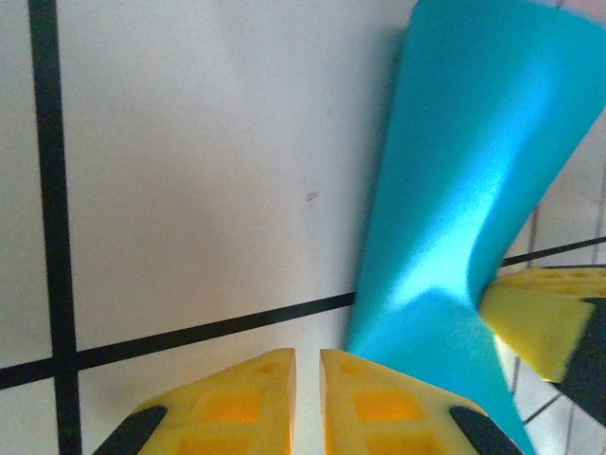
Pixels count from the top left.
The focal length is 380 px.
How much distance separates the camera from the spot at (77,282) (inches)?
2.8
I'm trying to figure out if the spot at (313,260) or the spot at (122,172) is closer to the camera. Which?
spot at (122,172)
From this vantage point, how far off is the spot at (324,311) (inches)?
4.3
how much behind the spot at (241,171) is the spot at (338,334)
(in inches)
1.0
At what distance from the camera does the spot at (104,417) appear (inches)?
3.0
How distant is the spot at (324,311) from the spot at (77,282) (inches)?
2.5
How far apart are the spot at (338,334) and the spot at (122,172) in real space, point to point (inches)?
3.0
